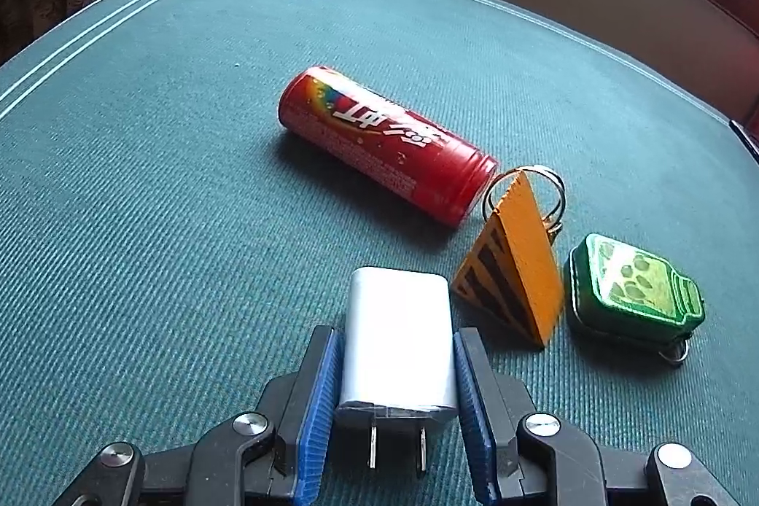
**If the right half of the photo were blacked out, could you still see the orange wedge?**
no

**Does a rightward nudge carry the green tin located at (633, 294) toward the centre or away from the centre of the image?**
away from the centre

